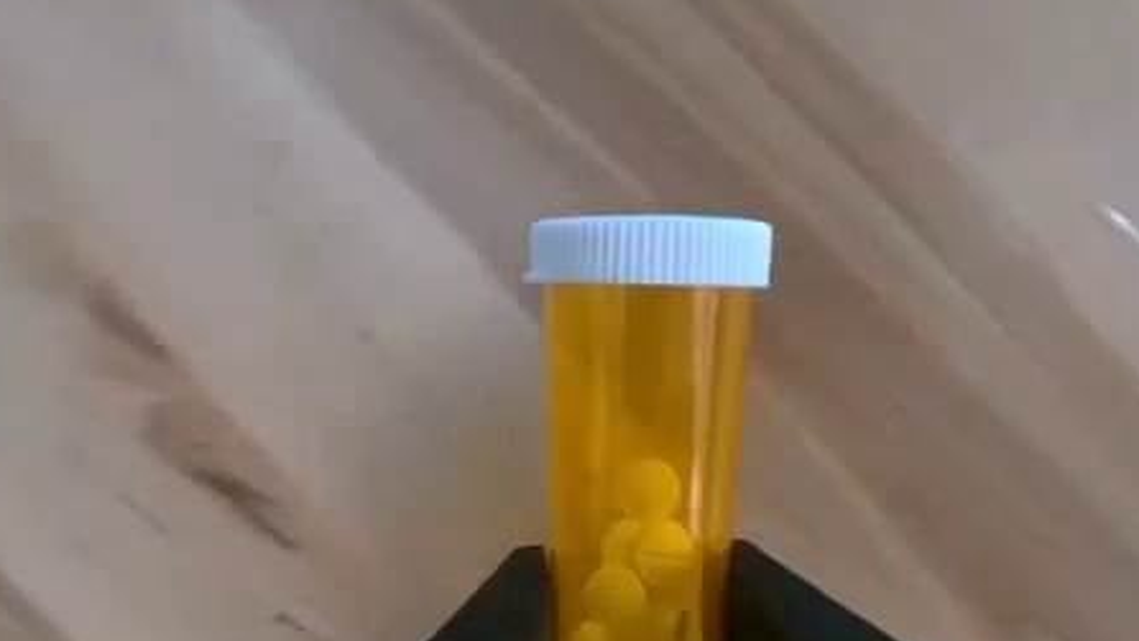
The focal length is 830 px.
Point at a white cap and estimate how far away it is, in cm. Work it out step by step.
Position in the image: (586, 248)
Opposite edges: (530, 247), (770, 253)
Span in pixels = sqrt((770 - 530)^2 + (253 - 247)^2) = 240 px
Physical span ≈ 2.7 cm
Distance = focal length * physical span / span in pixels = 830 * 2.7 / 240 = 9.3 cm
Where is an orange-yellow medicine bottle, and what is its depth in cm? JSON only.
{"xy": [649, 279], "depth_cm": 8.8}
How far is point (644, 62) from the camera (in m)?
0.112
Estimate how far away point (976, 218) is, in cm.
10.8
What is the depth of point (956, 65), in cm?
10.7
